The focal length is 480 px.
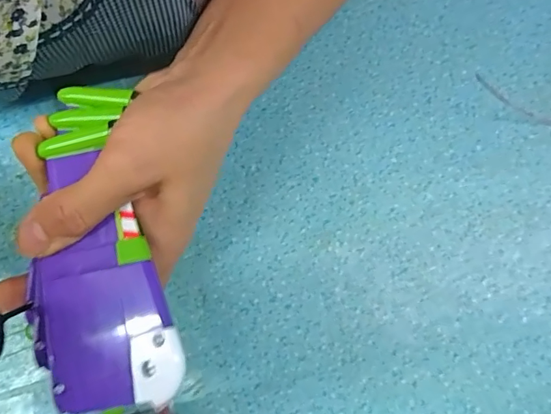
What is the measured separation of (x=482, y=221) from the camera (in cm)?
30.6

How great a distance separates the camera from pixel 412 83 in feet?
1.058

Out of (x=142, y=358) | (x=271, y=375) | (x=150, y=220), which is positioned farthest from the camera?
(x=271, y=375)

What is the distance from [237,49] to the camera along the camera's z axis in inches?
8.79

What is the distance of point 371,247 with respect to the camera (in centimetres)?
29.6

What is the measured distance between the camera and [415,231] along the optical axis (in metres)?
0.301

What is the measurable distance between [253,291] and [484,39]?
0.234 m

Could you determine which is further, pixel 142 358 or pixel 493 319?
pixel 493 319

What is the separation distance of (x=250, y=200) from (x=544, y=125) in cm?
19.8

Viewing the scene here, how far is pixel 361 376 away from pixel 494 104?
191 millimetres

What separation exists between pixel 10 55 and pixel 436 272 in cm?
25.8

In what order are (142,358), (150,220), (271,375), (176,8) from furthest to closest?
(271,375) > (176,8) > (150,220) > (142,358)

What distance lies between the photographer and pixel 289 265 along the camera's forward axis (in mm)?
289

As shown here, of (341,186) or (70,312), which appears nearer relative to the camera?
(70,312)

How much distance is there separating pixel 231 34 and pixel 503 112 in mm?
194

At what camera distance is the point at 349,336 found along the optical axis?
28.4 cm

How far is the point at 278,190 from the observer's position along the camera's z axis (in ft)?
0.979

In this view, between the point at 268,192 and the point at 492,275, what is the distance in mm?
141

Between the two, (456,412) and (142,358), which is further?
(456,412)

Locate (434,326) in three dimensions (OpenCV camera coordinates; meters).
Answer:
(0.089, 0.066, 0.290)

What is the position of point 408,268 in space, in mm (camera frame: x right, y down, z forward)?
(77, 35, 296)

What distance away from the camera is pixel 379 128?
0.314 m

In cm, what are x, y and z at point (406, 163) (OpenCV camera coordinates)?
(8.2, -2.9, 31.1)
